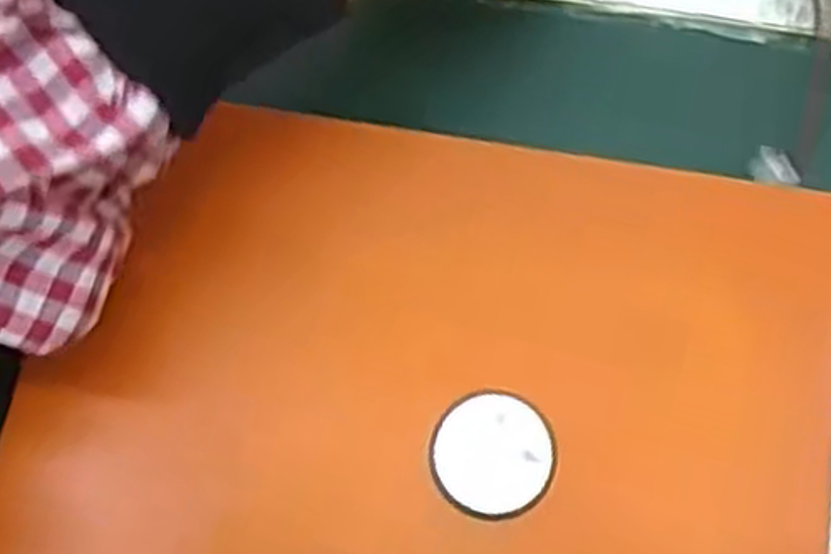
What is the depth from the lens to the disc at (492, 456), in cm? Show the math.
Edge pixels: (492, 390), (492, 521)
Physical size across the view ≈ 3.1 cm
Size in pixels = 521 − 390 = 131 px
Focal length ≈ 1160 px
Depth = focal length × physical size / size in pixels = 1160 × 3.1 / 131 = 27.5 cm
